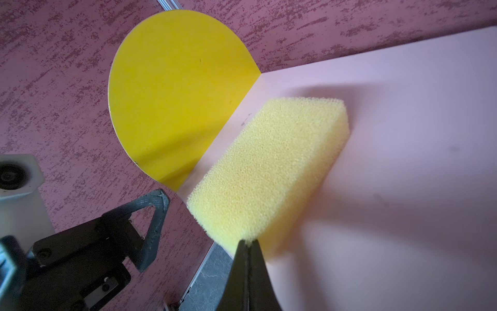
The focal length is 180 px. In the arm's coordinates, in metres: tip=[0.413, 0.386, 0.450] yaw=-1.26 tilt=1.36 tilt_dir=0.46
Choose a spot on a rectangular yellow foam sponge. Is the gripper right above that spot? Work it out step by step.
Rectangular yellow foam sponge: at (247, 201)
Where the gripper would land: (265, 264)
Error right in the picture ≈ 0.007 m, ignoring height (the point only appears left of the landing spot because of the viewpoint)
Error up in the picture ≈ 0.024 m
Picture right, in the arm's axes = (cos(yaw), sin(yaw)) = (cos(-1.26), sin(-1.26)) = (0.306, -0.952)
Picture up, in the arm's axes = (-sin(yaw), cos(yaw)) = (0.952, 0.306)
Move = error right × picture right + error up × picture up = 0.007 × (0.306, -0.952) + 0.024 × (0.952, 0.306) = (0.025, 0.001) m
New position = tip + move = (0.413, 0.386) + (0.025, 0.001) = (0.438, 0.387) m
Distance to move = √(0.025² + 0.001²) = 0.025 m
Lined up (within 0.02 m)? 0.025 ≥ 0.02, so no
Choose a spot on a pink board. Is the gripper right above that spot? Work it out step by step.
Pink board: at (392, 244)
Where the gripper would land: (265, 264)
Error right in the picture ≈ 0.067 m
Error up in the picture ≈ -0.005 m, ignoring height (the point only appears above the landing spot because of the viewpoint)
Picture right, in the arm's axes = (cos(yaw), sin(yaw)) = (cos(-1.26), sin(-1.26)) = (0.306, -0.952)
Picture up, in the arm's axes = (-sin(yaw), cos(yaw)) = (0.952, 0.306)
Move = error right × picture right + error up × picture up = 0.067 × (0.306, -0.952) + (-0.005) × (0.952, 0.306) = (0.016, -0.065) m
New position = tip + move = (0.413, 0.386) + (0.016, -0.065) = (0.429, 0.321) m
Distance to move = √(0.016² + (-0.065)²) = 0.067 m
Lined up (within 0.02 m)? 0.067 ≥ 0.02, so no
